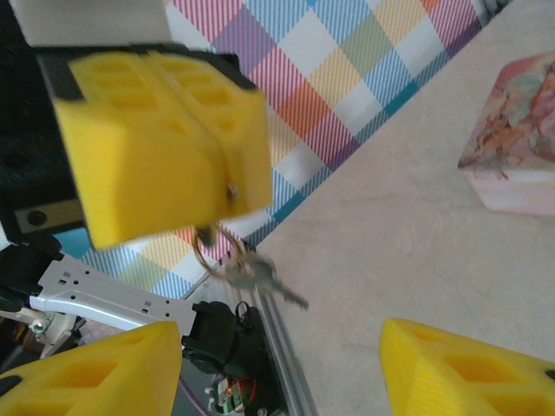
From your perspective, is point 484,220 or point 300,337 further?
point 300,337

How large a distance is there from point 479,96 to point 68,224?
0.623 metres

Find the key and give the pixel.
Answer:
(260, 277)

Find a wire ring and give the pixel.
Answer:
(208,251)

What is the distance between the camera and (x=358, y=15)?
642 mm

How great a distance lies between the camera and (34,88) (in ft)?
0.359

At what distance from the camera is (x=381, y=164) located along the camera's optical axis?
62.3cm

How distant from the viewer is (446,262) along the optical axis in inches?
16.91

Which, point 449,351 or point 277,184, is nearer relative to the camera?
point 449,351

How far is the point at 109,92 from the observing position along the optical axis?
0.078 meters

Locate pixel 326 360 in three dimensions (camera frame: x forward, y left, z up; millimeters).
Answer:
(467, -73, -208)

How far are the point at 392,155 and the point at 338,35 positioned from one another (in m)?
0.256

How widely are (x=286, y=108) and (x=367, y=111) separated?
185 mm

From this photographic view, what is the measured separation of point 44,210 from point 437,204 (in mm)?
486

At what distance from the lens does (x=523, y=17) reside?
588 millimetres

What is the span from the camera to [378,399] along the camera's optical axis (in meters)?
0.390

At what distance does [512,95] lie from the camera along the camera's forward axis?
397 millimetres

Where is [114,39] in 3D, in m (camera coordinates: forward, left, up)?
(0.115, 0.054, 0.058)

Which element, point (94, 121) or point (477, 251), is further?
point (477, 251)
